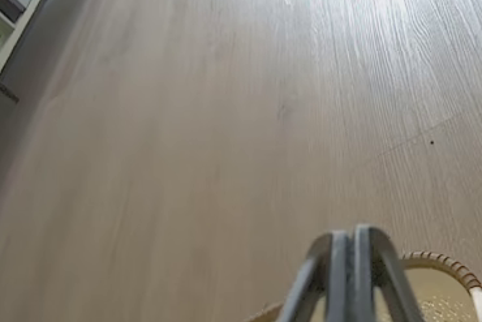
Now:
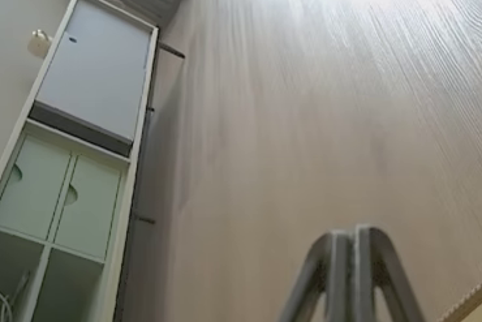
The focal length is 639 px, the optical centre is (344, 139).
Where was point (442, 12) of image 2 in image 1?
[391, 6]
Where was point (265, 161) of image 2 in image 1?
[159, 81]
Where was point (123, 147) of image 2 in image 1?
[12, 10]
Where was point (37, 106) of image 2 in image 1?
out of view
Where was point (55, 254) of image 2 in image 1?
out of view
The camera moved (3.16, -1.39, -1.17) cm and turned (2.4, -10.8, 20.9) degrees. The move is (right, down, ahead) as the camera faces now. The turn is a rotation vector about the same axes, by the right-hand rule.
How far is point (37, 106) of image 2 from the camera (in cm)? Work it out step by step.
Same point in image 1: out of view, so can't triangulate
Estimated depth ≈ 182.9 cm
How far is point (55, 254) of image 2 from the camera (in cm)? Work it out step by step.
Same point in image 1: out of view, so can't triangulate
Estimated depth ≈ 150.7 cm
